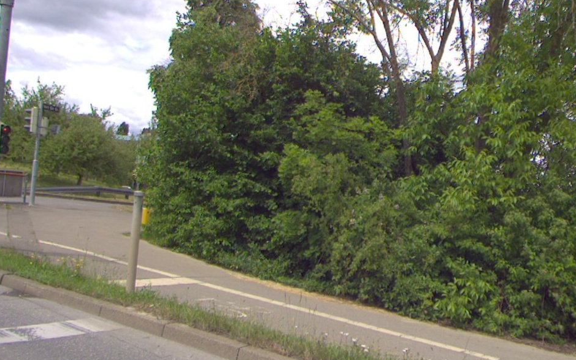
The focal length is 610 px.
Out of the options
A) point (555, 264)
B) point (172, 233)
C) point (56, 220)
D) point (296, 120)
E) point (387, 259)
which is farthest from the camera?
point (56, 220)

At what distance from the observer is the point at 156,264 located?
12.0 meters

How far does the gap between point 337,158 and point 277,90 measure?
10.0 ft

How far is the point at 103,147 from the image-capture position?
48867mm

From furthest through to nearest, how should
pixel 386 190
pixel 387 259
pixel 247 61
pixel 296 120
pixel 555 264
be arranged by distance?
pixel 247 61
pixel 296 120
pixel 386 190
pixel 387 259
pixel 555 264

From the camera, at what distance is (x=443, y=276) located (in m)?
10.6

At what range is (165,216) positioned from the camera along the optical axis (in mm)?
15178

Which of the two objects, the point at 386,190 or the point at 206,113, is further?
the point at 206,113

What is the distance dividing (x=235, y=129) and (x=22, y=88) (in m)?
42.7

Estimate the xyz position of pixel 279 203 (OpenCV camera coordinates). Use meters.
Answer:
(-0.17, 0.52, 13.80)

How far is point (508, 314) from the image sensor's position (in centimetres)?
1007

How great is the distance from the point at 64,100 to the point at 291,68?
4470 centimetres

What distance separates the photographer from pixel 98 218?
21.1 metres

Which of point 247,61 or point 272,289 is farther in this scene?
point 247,61

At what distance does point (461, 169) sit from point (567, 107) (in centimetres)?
260

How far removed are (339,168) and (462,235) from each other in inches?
97.9

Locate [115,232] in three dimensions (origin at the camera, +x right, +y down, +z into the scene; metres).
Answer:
(-4.67, 1.40, 17.26)

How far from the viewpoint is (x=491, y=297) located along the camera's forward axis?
1031cm

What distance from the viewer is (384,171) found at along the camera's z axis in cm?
1140

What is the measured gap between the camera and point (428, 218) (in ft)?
36.0

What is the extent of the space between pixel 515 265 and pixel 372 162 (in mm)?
3404

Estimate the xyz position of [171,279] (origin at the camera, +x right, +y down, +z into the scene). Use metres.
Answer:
(-1.94, 1.63, 10.47)

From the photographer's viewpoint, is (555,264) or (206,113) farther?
(206,113)
